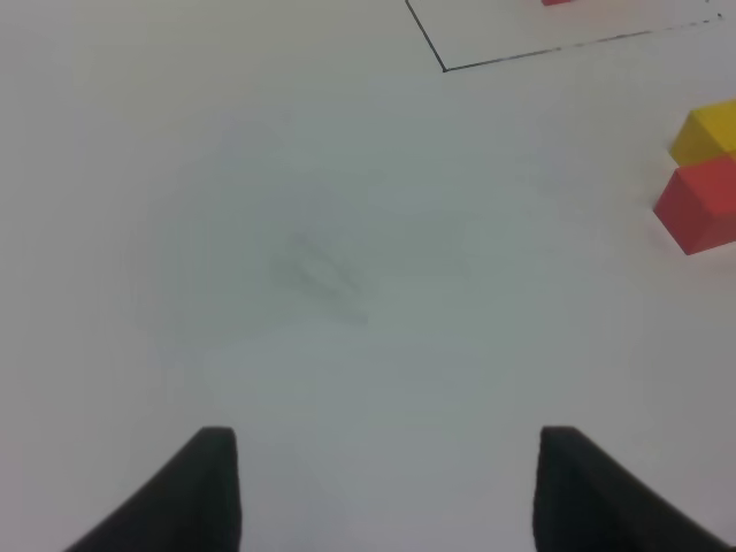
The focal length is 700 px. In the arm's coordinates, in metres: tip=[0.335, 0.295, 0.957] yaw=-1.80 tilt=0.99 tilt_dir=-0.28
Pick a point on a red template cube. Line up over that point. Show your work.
Red template cube: pixel (696, 206)
Spot straight below the gripper: below the picture
Error right in the picture ≈ 0.203 m
Error up in the picture ≈ 0.221 m
Picture right, in the arm's axes = (cos(yaw), sin(yaw)) = (cos(-1.80), sin(-1.80)) = (-0.227, -0.974)
Picture up, in the arm's axes = (-sin(yaw), cos(yaw)) = (0.974, -0.227)
Move = error right · picture right + error up · picture up = 0.203 · (-0.227, -0.974) + 0.221 · (0.974, -0.227) = (0.169, -0.248) m
Target = tip + move = (0.335, 0.295) + (0.169, -0.248) = (0.504, 0.047) m
Distance to move = √(0.169² + (-0.248)²) = 0.300 m
Lined up before moving (within 0.02 m)? 0.300 ≥ 0.02, so no
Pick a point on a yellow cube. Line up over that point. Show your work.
Yellow cube: pixel (706, 137)
Spot straight below the gripper: below the picture
Error right in the picture ≈ 0.225 m
Error up in the picture ≈ 0.280 m
Picture right, in the arm's axes = (cos(yaw), sin(yaw)) = (cos(-1.80), sin(-1.80)) = (-0.227, -0.974)
Picture up, in the arm's axes = (-sin(yaw), cos(yaw)) = (0.974, -0.227)
Move = error right · picture right + error up · picture up = 0.225 · (-0.227, -0.974) + 0.280 · (0.974, -0.227) = (0.222, -0.283) m
Target = tip + move = (0.335, 0.295) + (0.222, -0.283) = (0.557, 0.012) m
Distance to move = √(0.222² + (-0.283)²) = 0.360 m
Lined up before moving (within 0.02 m)? 0.360 ≥ 0.02, so no
